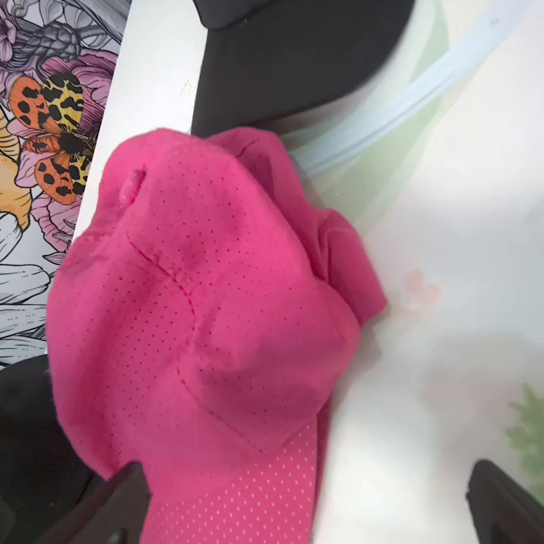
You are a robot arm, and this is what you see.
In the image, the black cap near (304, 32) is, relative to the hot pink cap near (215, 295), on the right.
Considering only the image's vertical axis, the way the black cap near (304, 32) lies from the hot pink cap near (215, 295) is up.
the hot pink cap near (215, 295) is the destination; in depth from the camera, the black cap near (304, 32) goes closer
